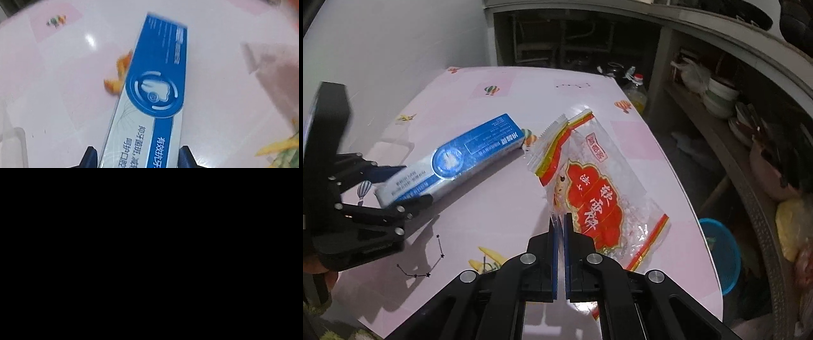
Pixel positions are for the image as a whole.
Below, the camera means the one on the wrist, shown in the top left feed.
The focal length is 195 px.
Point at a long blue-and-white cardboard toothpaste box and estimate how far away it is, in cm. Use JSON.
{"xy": [151, 126], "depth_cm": 12.4}
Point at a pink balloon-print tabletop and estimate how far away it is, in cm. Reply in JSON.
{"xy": [223, 69], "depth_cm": 19.0}
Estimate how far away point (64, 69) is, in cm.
23.7
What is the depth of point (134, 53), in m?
0.152
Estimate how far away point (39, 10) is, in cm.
37.3
